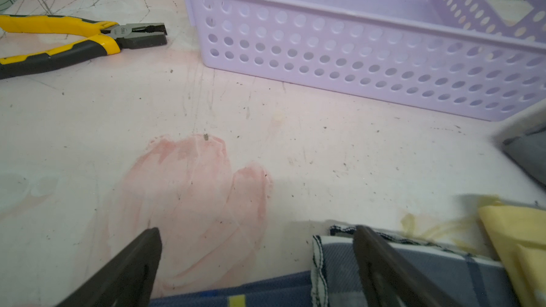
Q: Please find the distance between the grey cloth at (471, 277) and the gripper's fingertips.
(A) 130 mm
(B) 256 mm
A: (A)
Q: How far should you strafe to line up with the lilac basket at (375, 22)?
(A) left: 85 mm
(B) right: 85 mm
A: (B)
Q: What's the approach distance from the fingertips to the lilac basket at (375, 22)?
(A) 260 mm
(B) 62 mm
(C) 161 mm
(D) 100 mm
A: (D)
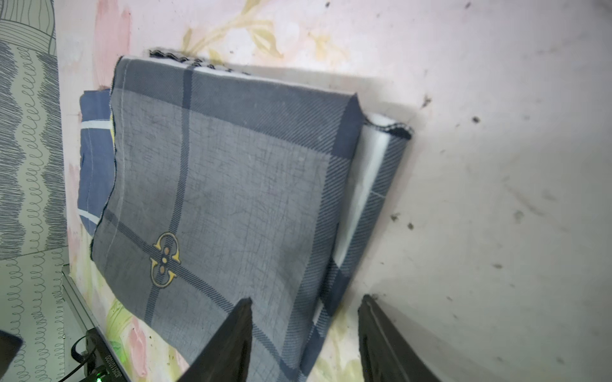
Q: Please find the distance between the fabric at (236, 147) and the gripper's fingertips.
(A) 127 mm
(B) 82 mm
A: (B)
